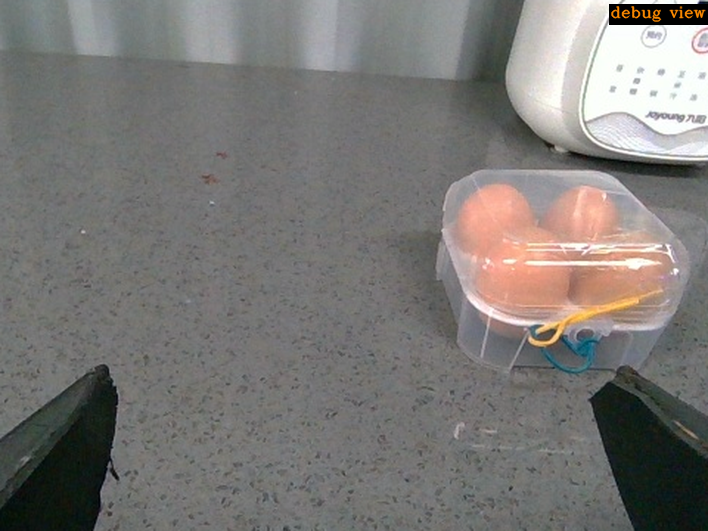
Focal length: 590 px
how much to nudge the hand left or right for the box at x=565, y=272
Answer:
right 107 millimetres
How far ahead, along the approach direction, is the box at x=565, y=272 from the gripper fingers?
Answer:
approx. 144 millimetres
